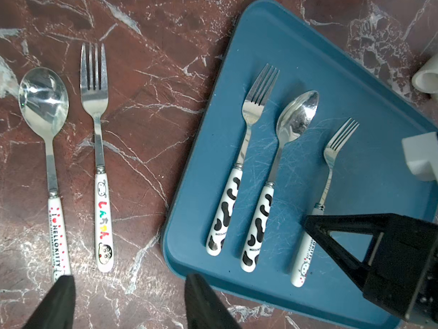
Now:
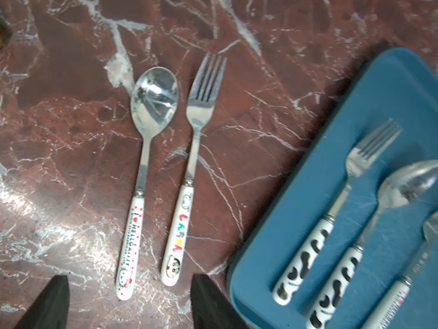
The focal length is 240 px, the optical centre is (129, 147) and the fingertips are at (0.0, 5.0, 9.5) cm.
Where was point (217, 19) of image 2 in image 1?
[89, 8]
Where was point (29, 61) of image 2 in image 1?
out of view
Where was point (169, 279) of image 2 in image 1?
[104, 266]
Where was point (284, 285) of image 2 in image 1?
[213, 237]
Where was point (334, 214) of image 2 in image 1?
[241, 161]
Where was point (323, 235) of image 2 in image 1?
[235, 183]
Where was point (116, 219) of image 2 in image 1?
[39, 225]
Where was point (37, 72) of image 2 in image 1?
out of view
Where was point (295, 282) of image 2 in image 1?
[221, 231]
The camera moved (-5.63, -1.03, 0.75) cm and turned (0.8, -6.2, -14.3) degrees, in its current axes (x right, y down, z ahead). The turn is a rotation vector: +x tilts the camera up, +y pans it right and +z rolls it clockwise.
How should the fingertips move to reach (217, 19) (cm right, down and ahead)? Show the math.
Match in image 1: (89, 8)
Lens distortion: small
With the camera's turn undone = (89, 8) rotated by (-0.8, 6.2, 14.3) degrees = (150, 11)
Shift in x = 150 − 217 = -67 px
Pixels from centre = 150 − 129 = 21 px
Depth = (focal length × move right − pixels from centre × move ahead) / shift = (240 × (-5.63) − 21 × 0.75) / (-67) = (-1351.2 − 15.75) / (-67) = -1366.95 / (-67) = 20.4 cm
Right of the camera ≈ 7.5 cm
Down from the camera ≈ -10.2 cm
Offset = (right, down, depth) − fingertips = (7.5, -10.2, 20.4) − (0.0, 5.0, 9.5) = (7.5, -15.2, 10.9) cm
Between the fingers? no
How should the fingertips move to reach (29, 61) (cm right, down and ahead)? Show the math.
Match in image 1: out of view, so can't triangulate
Depth by eye ≈ 18.0 cm
Right of the camera ≈ -7.5 cm
Down from the camera ≈ -6.1 cm
Offset = (right, down, depth) − fingertips = (-7.5, -6.1, 18.0) − (0.0, 5.0, 9.5) = (-7.5, -11.1, 8.5) cm
Between the fingers? no
